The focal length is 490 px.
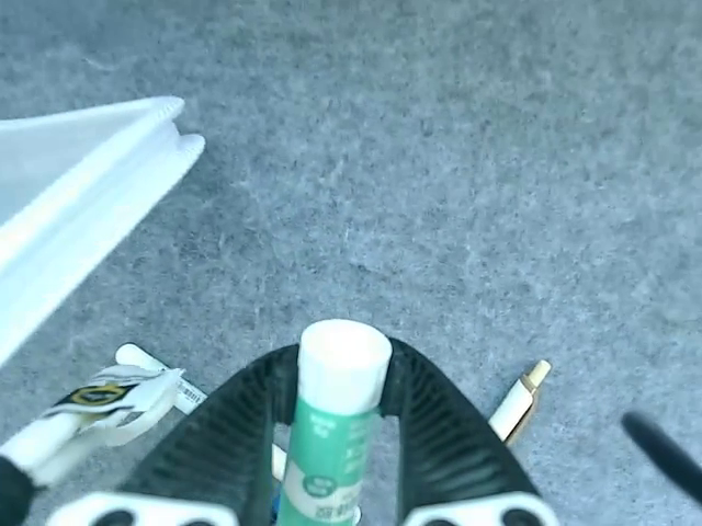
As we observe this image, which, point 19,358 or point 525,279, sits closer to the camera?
point 525,279

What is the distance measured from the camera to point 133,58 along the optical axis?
0.655 ft

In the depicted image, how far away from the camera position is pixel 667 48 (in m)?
0.19

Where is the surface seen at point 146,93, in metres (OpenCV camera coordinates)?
(-0.089, -0.070, 0.203)

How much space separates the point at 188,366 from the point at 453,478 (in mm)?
183

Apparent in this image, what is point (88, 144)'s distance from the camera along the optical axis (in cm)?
20.7

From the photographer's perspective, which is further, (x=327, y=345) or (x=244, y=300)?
(x=244, y=300)

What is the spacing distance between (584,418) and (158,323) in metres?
0.20

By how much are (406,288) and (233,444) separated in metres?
0.14

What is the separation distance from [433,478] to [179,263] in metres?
0.17

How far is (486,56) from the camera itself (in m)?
0.19

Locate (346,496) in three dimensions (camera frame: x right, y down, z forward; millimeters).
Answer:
(-4, 58, 124)

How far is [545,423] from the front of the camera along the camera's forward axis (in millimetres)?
235

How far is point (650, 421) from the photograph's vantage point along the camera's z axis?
23.1cm

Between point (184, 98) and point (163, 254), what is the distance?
0.225 feet

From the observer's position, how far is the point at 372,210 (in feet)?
0.69

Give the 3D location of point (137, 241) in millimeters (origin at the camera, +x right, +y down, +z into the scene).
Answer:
(-101, -10, 221)

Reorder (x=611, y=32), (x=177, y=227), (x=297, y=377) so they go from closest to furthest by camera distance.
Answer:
(x=297, y=377)
(x=611, y=32)
(x=177, y=227)

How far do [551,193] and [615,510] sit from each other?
0.539ft

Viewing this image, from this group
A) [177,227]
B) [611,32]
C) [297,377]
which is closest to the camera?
[297,377]

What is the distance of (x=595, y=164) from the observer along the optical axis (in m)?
0.20

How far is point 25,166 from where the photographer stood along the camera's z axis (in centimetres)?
21.3

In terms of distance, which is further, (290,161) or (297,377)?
(290,161)
